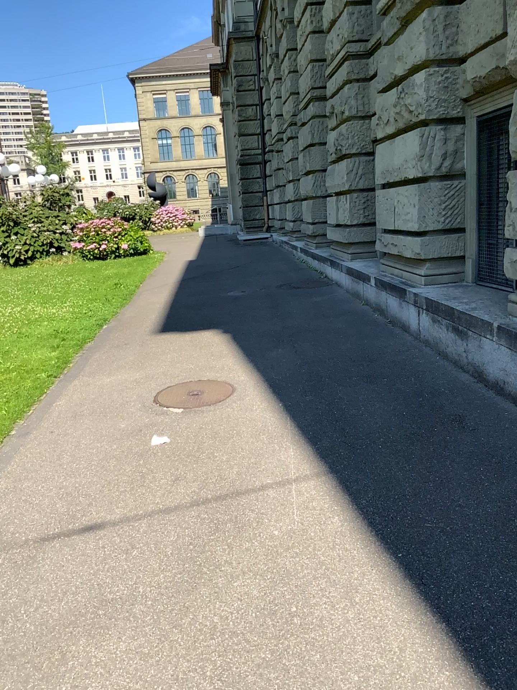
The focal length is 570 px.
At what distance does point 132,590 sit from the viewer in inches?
92.6

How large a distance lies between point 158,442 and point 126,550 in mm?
1221

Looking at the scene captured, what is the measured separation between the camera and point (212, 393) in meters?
4.68

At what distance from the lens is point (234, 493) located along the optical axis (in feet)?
10.1

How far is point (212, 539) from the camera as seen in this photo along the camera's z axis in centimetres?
266

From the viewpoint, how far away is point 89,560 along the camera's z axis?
2578mm

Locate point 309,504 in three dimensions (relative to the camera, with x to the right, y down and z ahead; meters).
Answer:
(0.26, 0.84, 2.88)

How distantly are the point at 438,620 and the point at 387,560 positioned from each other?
0.37 meters

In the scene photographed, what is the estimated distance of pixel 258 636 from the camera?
2.04 m

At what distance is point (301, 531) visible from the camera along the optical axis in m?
2.65

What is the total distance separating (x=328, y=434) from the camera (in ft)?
12.1

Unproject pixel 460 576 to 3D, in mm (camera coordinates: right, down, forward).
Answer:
(784, 924, 2209)

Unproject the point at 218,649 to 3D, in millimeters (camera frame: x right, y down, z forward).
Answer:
(-137, 1086, 1992)

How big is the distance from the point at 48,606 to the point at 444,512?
1.76 m

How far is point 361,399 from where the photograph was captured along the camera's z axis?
4203 millimetres

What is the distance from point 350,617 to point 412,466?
120cm

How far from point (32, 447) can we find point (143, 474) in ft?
3.46

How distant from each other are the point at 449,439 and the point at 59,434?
8.77ft
